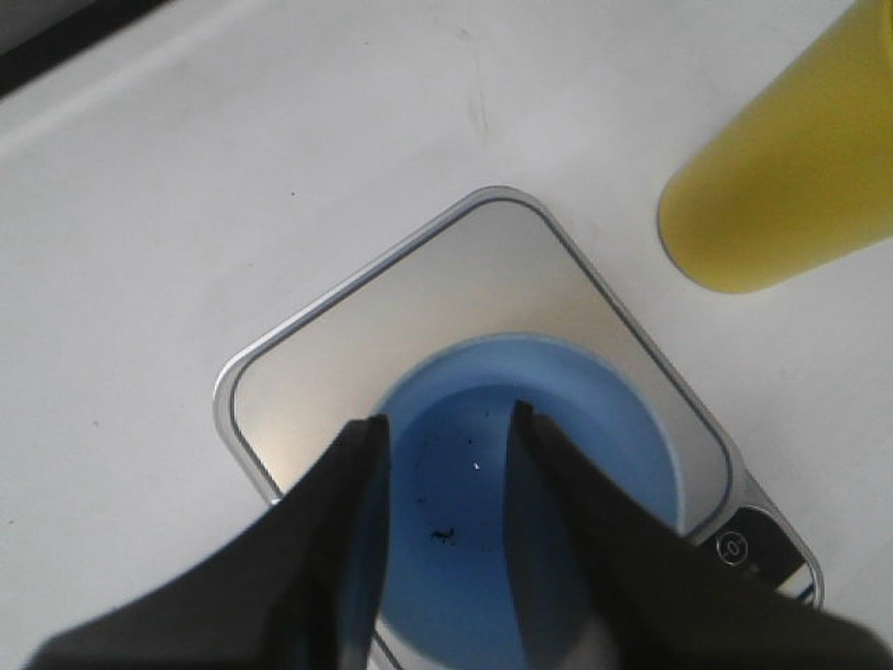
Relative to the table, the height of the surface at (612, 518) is 19 cm.
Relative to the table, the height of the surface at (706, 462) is 4 cm.
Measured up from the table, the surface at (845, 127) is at 12 cm.
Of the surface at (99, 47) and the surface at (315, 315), the surface at (315, 315) is higher.
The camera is 27 cm above the table.
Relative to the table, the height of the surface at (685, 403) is 4 cm.
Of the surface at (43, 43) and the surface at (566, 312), the surface at (566, 312) is higher.
